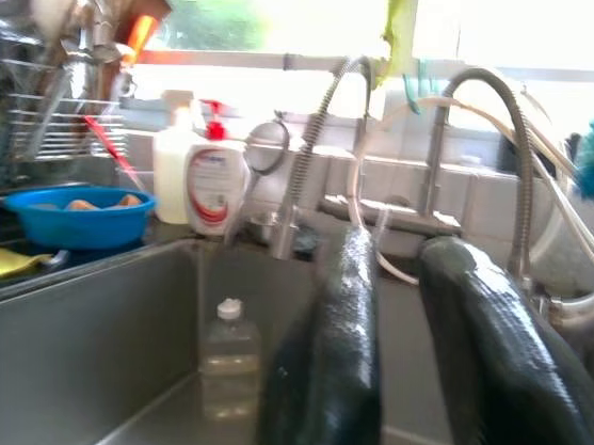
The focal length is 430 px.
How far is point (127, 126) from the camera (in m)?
0.701
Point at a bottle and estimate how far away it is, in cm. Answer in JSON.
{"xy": [230, 343], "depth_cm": 55.9}
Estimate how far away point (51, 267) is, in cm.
45.5
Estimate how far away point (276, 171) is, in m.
0.611
